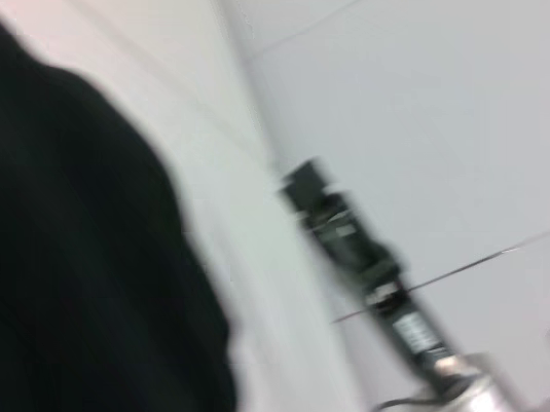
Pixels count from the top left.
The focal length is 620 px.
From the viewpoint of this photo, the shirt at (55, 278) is 237 mm away.
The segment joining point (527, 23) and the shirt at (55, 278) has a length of 587 mm.
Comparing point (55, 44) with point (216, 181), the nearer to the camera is point (55, 44).
